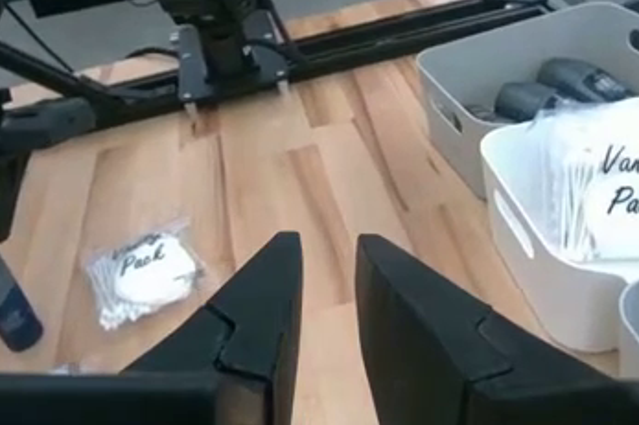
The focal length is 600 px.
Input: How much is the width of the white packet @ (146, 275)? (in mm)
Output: 81
